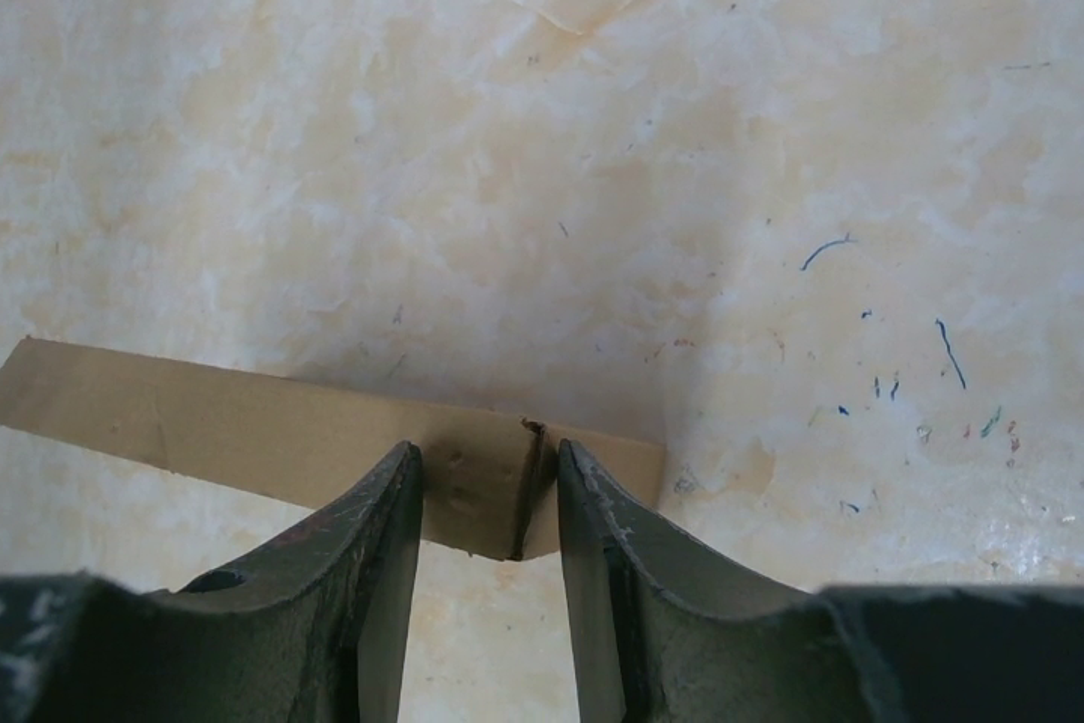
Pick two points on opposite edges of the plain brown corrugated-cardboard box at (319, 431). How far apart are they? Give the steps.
Real size ≈ 3.0 cm
Edges: (304, 505), (329, 387)
Apparent size = √((329 - 304)² + (505 - 387)²) = 121 px
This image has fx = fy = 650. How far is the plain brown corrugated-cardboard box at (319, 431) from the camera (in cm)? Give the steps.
Depth = focal length · real size / apparent size = 650 · 3.0 / 121 = 16.1 cm
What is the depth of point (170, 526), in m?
0.372
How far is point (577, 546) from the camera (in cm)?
11.1
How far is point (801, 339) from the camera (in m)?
0.240
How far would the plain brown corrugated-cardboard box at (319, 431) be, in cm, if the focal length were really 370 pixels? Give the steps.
Depth = focal length · real size / apparent size = 370 · 3.0 / 121 = 9.2 cm
